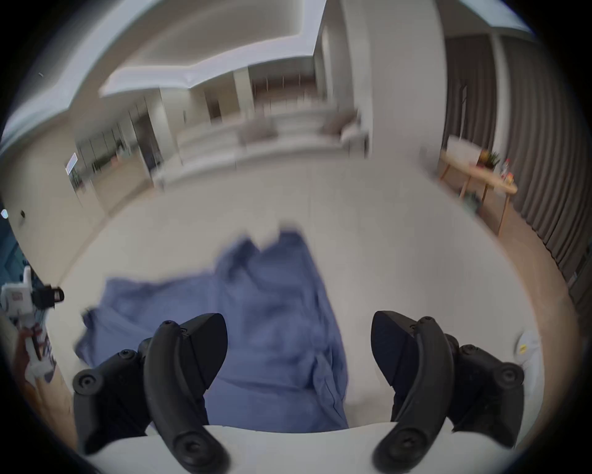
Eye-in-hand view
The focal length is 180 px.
Query: State how much farther from the camera point (336,114) is than point (363,163).
[a] 19.7 inches [b] 11.0 inches [c] 35.4 inches
Result: [c]
Query: depth of point (313,352)
[a] 4.6 inches [b] 8.0 inches
Result: [b]
Query: Tell me how far into the scene point (359,245) sits, measured from the camera.
[a] 9.1 inches [b] 29.5 inches [c] 13.5 inches [d] 19.9 inches
Result: [c]
Query: Pick the nearer of point (157,201) and point (290,196).
[a] point (290,196) [b] point (157,201)
Result: [a]
Query: Give me the depth of point (281,262).
[a] 11.9 inches [b] 7.9 inches
Result: [a]
